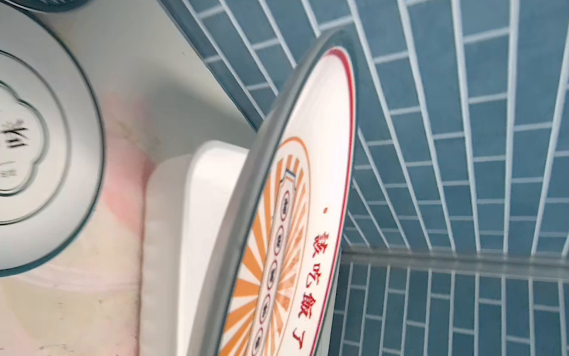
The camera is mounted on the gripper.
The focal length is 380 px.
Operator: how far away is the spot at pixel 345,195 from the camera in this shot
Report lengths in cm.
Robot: 21.8 centimetres
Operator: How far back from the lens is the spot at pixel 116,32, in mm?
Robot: 349 millimetres
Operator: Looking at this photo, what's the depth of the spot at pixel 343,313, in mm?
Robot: 960 millimetres
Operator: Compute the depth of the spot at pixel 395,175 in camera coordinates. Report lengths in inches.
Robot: 27.4 inches
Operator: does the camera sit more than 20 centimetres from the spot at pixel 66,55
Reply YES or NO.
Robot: YES
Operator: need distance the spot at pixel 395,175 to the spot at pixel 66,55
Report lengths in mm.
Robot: 548 millimetres
